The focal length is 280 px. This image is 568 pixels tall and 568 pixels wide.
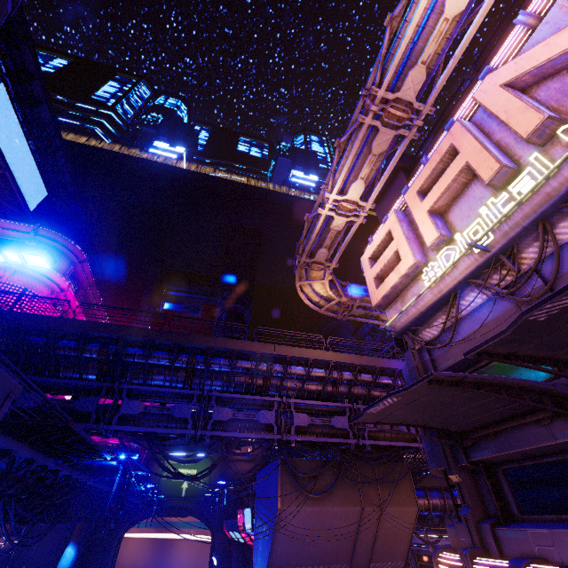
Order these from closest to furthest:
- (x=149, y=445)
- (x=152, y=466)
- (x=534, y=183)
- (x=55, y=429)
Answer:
(x=534, y=183), (x=55, y=429), (x=149, y=445), (x=152, y=466)

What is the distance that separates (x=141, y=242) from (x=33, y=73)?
40.4 metres

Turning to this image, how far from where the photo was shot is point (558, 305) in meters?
4.04

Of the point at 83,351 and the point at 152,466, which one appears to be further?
the point at 152,466

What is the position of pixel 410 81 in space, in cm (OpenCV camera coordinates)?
(505, -809, 1134)

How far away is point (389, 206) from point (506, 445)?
52.2 ft

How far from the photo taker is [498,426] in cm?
841

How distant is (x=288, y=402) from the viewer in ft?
60.7

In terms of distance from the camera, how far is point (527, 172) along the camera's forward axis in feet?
26.4

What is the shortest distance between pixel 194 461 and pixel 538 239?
18142 mm

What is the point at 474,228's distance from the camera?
9.40m

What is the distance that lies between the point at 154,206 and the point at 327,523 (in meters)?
68.6

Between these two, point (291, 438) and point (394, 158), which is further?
point (291, 438)

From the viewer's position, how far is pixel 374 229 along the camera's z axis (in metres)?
79.3

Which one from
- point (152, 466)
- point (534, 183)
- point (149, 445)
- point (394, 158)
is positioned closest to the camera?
point (534, 183)

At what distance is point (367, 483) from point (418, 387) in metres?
15.1

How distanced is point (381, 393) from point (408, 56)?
19.8 meters

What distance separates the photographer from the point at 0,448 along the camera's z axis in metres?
9.23

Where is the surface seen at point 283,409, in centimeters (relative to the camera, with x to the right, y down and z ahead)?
(-3, 819, 1852)

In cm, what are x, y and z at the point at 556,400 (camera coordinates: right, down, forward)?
(678, 291, 707)

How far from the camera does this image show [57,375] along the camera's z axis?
16453 mm

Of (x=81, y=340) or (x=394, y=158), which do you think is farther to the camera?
(x=81, y=340)

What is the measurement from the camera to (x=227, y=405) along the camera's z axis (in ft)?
58.3
